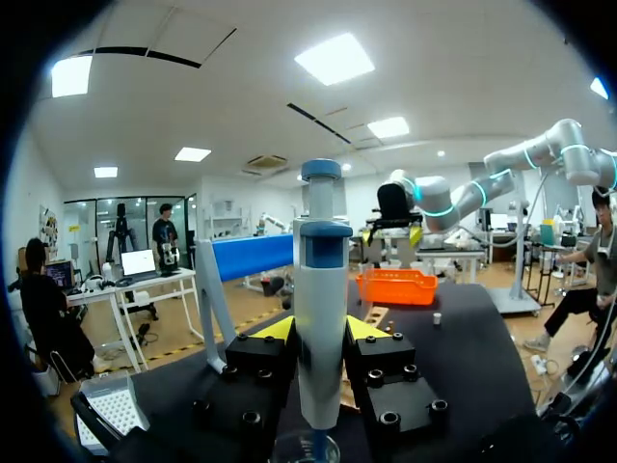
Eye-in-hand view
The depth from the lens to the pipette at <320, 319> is 0.08 m.
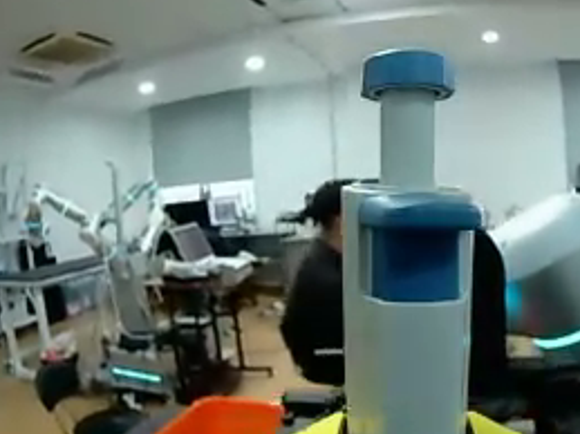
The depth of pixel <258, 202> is 5.94 m.
